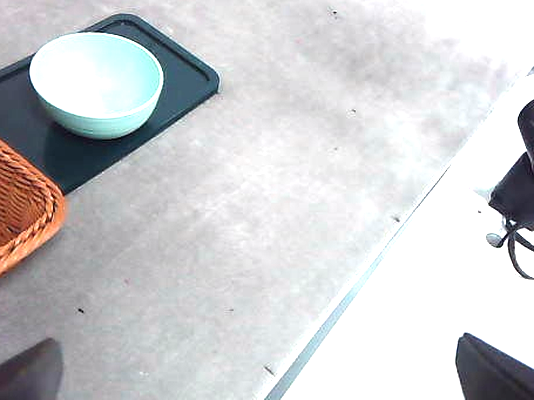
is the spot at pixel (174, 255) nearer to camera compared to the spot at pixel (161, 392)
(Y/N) N
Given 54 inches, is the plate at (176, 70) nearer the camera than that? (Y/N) Y
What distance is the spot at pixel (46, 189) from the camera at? 16.1 inches
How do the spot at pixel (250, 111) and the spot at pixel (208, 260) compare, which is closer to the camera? The spot at pixel (208, 260)
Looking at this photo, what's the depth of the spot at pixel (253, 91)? 24.9 inches
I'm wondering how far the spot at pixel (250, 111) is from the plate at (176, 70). 3.9 inches
